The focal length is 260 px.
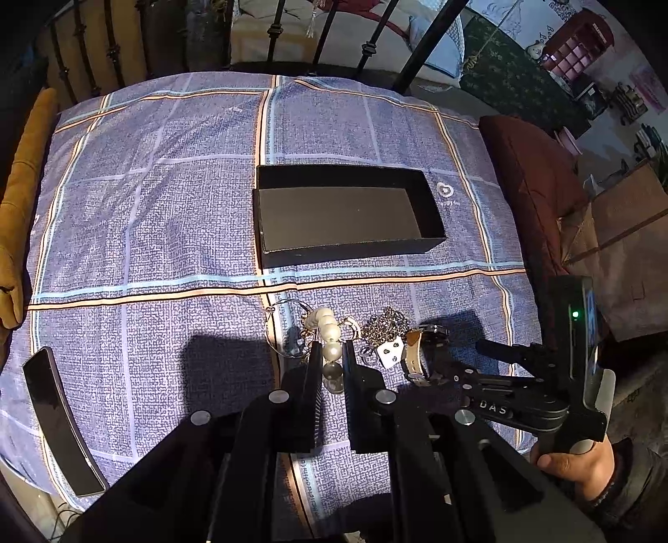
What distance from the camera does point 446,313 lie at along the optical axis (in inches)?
11.46

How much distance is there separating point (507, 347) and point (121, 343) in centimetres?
38.6

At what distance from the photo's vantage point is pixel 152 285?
0.667 feet

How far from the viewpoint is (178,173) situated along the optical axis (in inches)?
9.36

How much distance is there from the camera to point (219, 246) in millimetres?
239

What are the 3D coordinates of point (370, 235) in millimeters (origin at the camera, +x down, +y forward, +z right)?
(-52, 290, 42)

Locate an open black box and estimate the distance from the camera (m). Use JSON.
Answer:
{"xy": [346, 213], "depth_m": 0.290}

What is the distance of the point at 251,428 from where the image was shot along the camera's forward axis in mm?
63

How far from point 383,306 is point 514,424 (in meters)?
0.177

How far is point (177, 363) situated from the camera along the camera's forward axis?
0.191 m

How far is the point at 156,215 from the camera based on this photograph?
0.219m

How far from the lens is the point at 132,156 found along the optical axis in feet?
0.738

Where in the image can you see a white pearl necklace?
(328, 334)

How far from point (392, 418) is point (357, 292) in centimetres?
19.8

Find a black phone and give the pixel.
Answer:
(58,422)

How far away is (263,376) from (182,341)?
81mm

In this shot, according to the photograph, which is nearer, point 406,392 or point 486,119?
point 406,392

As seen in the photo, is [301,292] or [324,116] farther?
[324,116]

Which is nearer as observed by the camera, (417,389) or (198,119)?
(417,389)

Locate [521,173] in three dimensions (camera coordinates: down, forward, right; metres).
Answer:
(-0.195, 0.344, 0.342)

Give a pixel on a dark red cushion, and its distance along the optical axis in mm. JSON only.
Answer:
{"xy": [530, 188], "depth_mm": 334}
